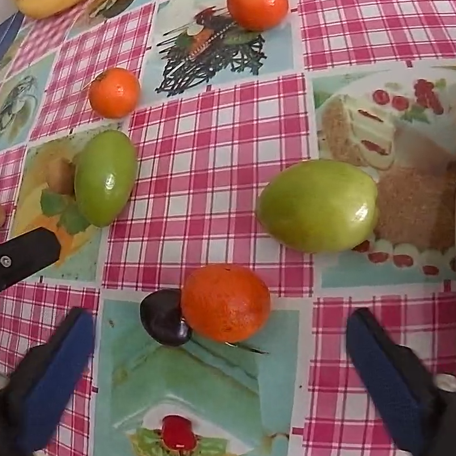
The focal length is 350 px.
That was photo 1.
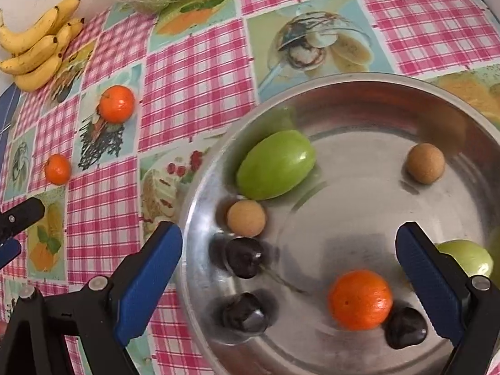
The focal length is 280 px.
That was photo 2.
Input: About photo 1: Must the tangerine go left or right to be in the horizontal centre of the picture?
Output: right
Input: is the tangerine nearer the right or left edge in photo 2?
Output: right
